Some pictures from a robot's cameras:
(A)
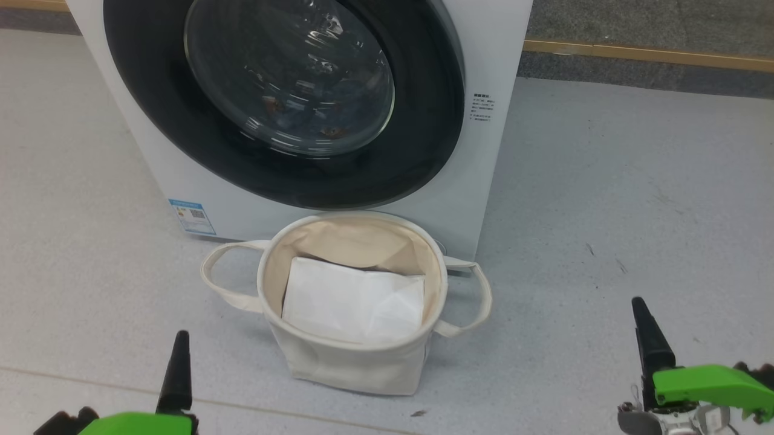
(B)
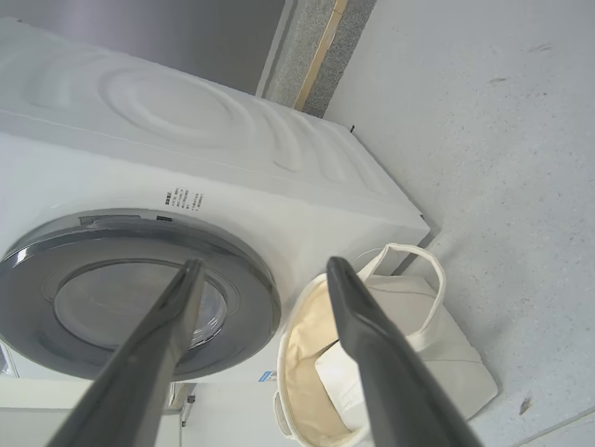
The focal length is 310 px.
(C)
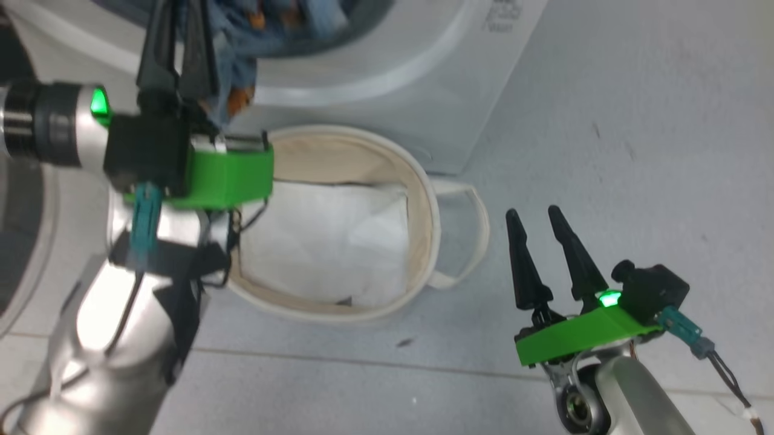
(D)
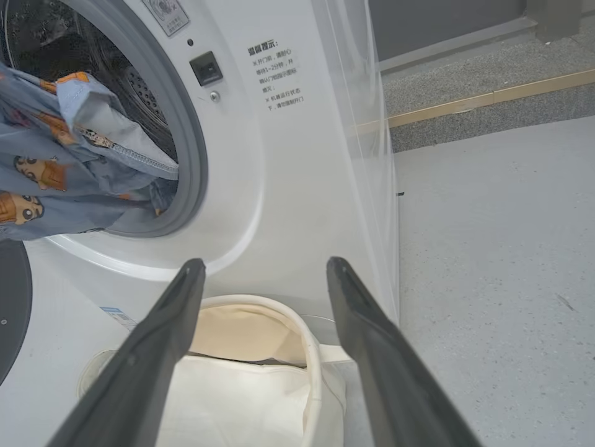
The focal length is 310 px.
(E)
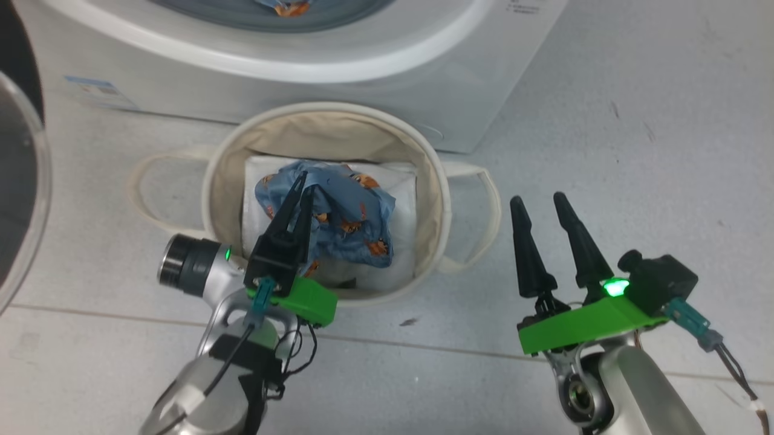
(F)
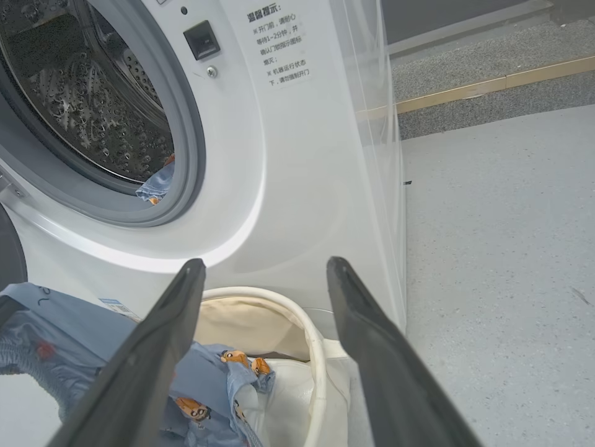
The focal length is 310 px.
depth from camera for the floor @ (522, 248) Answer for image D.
604 millimeters
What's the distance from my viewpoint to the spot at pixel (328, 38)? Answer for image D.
224 millimeters
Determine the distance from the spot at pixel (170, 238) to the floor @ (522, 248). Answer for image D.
625 millimeters
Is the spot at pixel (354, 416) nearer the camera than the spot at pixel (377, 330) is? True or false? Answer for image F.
false
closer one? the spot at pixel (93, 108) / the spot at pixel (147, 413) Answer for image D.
the spot at pixel (147, 413)
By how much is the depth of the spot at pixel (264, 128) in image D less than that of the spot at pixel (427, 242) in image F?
389 millimeters
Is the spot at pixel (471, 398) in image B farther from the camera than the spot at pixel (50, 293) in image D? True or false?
false
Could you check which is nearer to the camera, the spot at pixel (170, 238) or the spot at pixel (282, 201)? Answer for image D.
the spot at pixel (282, 201)
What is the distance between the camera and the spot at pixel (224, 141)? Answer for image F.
288 millimeters
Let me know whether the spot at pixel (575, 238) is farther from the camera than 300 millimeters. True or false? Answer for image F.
true
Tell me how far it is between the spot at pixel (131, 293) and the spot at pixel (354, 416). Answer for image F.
439 millimeters
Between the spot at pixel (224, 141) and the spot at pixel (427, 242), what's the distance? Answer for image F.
501 millimeters
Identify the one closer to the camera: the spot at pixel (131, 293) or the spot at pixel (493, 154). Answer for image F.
the spot at pixel (131, 293)
